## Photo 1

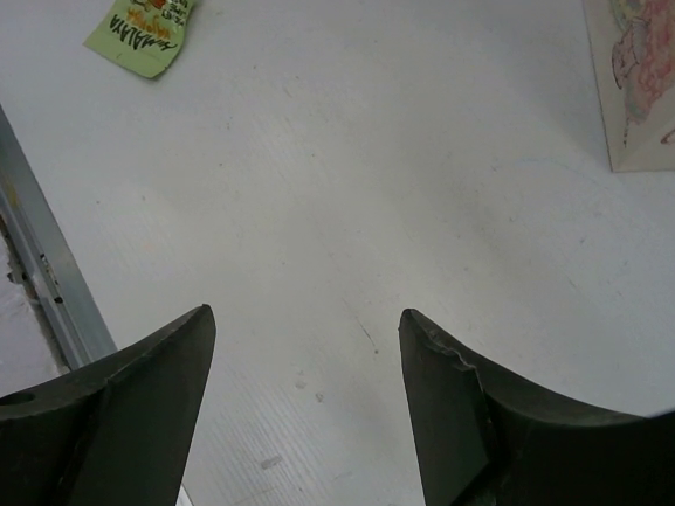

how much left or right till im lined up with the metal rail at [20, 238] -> Laterally, the metal rail at [20, 238] lies away from the gripper tips by 24 cm to the left.
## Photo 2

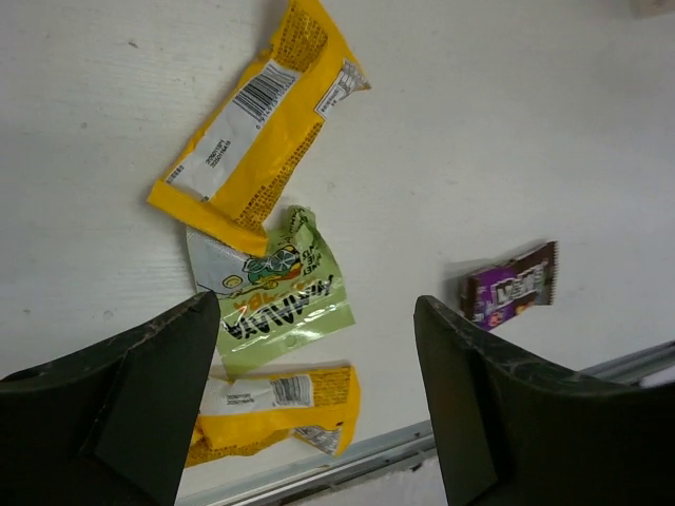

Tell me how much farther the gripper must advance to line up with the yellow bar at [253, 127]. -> Looking down the gripper's axis, the fingertips are behind the yellow bar at [253, 127] by 9 cm.
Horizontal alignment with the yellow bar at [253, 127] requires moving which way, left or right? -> To grasp the yellow bar at [253, 127], the jaws have to slide left.
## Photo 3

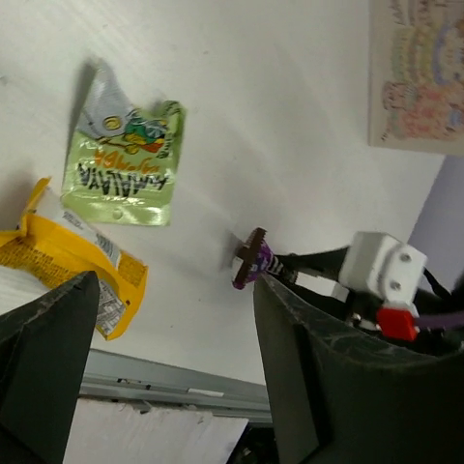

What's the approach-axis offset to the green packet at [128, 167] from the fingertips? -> The along-axis distance from the fingertips to the green packet at [128, 167] works out to 13 cm.
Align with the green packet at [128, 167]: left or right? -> With respect to the fingers, the green packet at [128, 167] is located on the left.
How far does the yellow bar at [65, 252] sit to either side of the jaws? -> The lateral move that lines the hand up with the yellow bar at [65, 252] is 7 cm to the left.
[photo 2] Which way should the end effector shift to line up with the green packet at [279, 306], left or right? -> The side of the gripper that the green packet at [279, 306] is on is the left.
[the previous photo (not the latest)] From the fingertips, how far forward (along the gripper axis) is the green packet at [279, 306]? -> The green packet at [279, 306] lies ahead of the gripper tips, along the gripper axis, by 6 cm.
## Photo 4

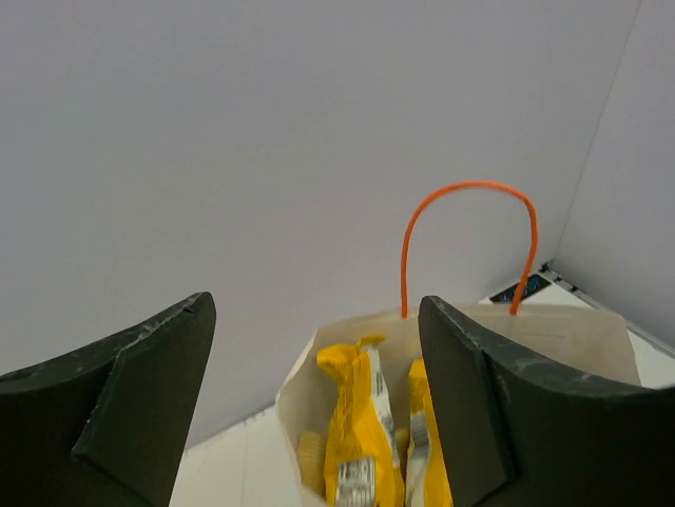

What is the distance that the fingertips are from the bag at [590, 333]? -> The bag at [590, 333] lies roughly 21 cm from the fingertips.
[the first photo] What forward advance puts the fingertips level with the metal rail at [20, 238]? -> Along the gripper's pointing direction, the metal rail at [20, 238] lies ahead of the fingertips by 17 cm.
